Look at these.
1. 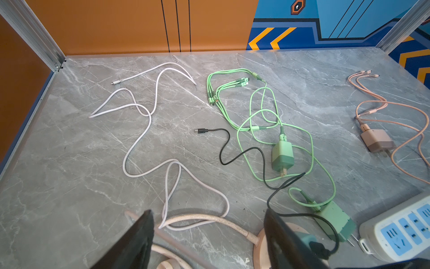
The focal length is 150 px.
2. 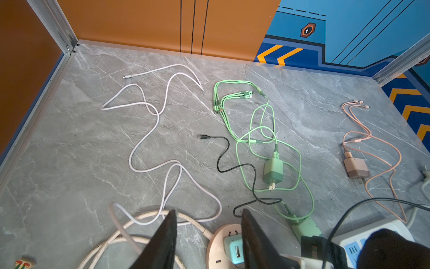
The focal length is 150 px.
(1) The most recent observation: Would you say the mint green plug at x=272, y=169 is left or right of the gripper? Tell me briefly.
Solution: Right, no doubt.
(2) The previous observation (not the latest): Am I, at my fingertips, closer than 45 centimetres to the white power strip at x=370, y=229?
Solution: yes
